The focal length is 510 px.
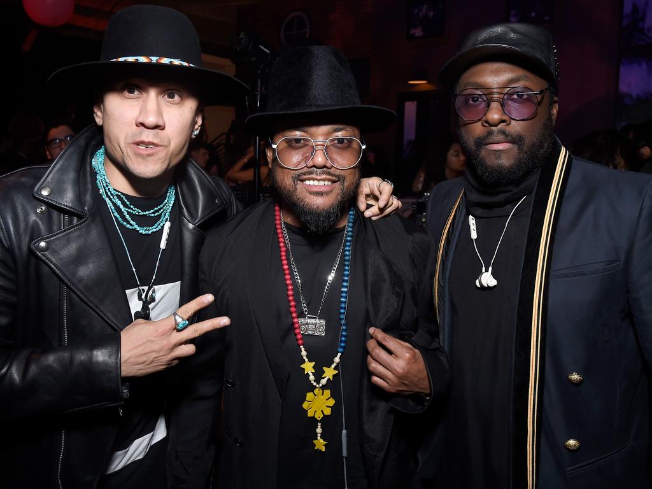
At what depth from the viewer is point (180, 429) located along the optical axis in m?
2.05

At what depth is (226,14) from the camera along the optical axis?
12.8 meters

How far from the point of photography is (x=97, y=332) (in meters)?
1.81

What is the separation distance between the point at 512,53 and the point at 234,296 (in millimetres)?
1423

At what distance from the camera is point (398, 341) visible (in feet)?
6.00

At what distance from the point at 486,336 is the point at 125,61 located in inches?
65.9

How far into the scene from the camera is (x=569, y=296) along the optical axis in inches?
69.1

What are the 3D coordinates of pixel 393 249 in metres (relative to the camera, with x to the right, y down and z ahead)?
(0.27, 0.02, 2.06)

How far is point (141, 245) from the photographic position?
2.04 metres

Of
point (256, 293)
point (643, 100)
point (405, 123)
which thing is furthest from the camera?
point (405, 123)

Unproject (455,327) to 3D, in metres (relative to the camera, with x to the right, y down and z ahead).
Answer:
(0.52, 0.33, 2.05)

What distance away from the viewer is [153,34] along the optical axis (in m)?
1.95

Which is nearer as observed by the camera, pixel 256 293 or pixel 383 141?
pixel 256 293

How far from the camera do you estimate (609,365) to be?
174 centimetres

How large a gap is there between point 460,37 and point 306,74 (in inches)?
343

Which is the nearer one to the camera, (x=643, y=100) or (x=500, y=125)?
(x=500, y=125)

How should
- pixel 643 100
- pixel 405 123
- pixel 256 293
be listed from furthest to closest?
pixel 405 123 → pixel 643 100 → pixel 256 293

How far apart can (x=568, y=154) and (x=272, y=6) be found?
12.0 metres

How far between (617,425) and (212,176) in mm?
1937

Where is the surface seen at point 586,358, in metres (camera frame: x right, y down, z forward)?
(0.88, 0.38, 1.72)

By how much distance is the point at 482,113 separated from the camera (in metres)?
2.03

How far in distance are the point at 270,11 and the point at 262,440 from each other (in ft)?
40.9

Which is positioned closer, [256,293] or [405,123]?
[256,293]
